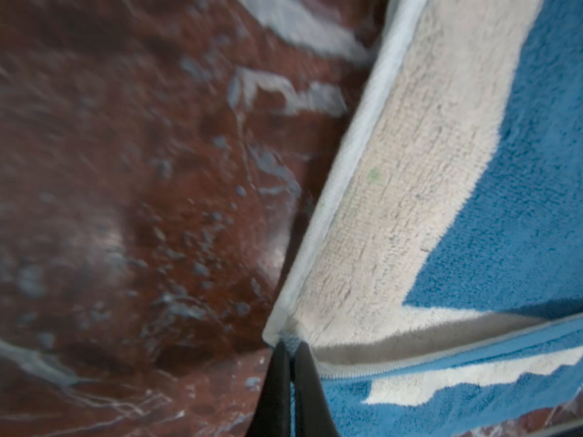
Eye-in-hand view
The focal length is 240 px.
<question>How far is the point at (178, 216) from where the picture was taken (millimetres)? No need to be exact.</question>
<answer>74 mm.</answer>
<question>Give me the depth of the point at (214, 17). Answer in millimetres. No need to be exact.</question>
<answer>61 mm.</answer>
<question>How far would I have to move to get from the point at (173, 251) to the point at (62, 269) in a straight line (millimetres)? No need to be exact.</question>
<answer>29 mm.</answer>
<question>Depth estimate for the point at (173, 251), please. Answer in millimetres. No need to be exact.</question>
<answer>77 mm.</answer>
<question>What's the camera depth reading for the point at (300, 58) (millimetres)? No need to be exact.</question>
<answer>70 mm.</answer>
<question>From this vantage point, how far off is the point at (75, 304) (millimetres)? No need to be exact.</question>
<answer>73 mm.</answer>
<question>camera to the point at (62, 269) distance pls
Answer in millimetres. No need to be exact.</question>
<answer>69 mm.</answer>
<question>Checking: how far is the point at (214, 17) from the point at (178, 216) (millimetres)? No need to be exact.</question>
<answer>50 mm.</answer>
